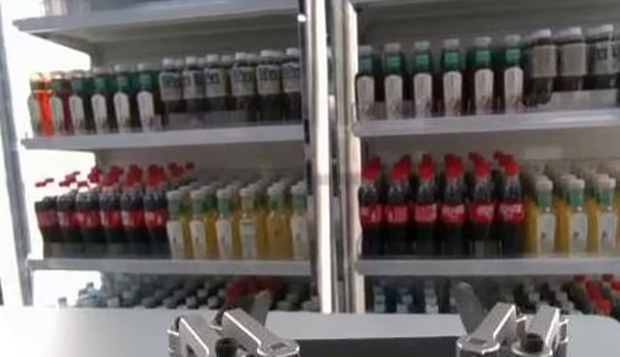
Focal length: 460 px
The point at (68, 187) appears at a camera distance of 142 centimeters.
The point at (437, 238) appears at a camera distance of 114 centimeters.
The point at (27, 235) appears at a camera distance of 215 centimeters.
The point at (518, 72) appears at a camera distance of 107 centimeters.
